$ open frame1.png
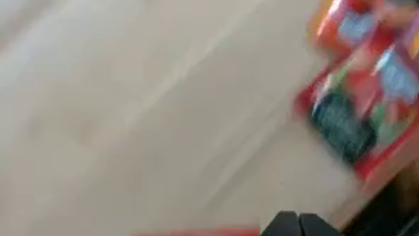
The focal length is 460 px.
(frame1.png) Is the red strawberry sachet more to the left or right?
Right.

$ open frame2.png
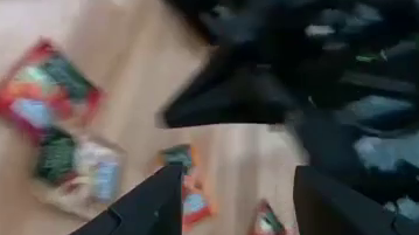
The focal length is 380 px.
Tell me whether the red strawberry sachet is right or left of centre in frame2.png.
Left.

